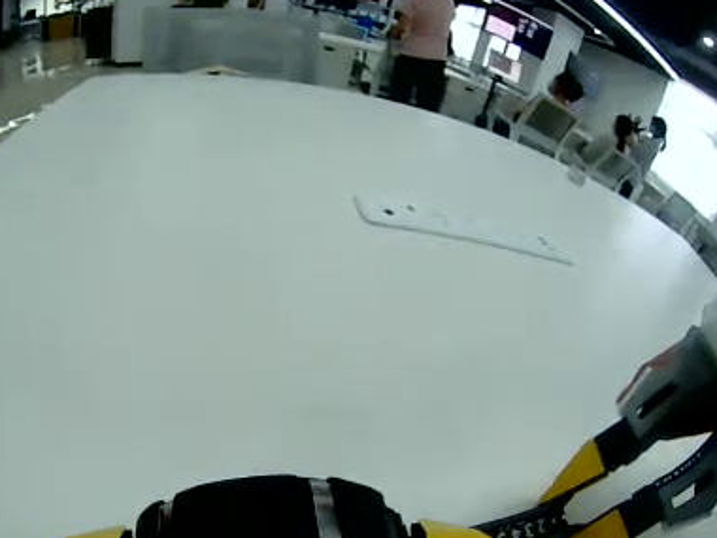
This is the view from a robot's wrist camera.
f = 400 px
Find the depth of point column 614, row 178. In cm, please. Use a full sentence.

The camera is separated from point column 614, row 178 by 329.9 cm.

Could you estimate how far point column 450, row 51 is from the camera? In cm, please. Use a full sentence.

Seen from the camera, point column 450, row 51 lies at a depth of 271.9 cm.

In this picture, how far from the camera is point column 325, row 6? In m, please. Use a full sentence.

Point column 325, row 6 appears at a camera distance of 4.832 m.

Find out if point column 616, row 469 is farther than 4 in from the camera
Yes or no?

Yes

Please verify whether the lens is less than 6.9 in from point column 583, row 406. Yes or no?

No

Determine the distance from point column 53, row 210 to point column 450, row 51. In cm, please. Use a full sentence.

As the crow flies, point column 53, row 210 to point column 450, row 51 is 311.0 cm.

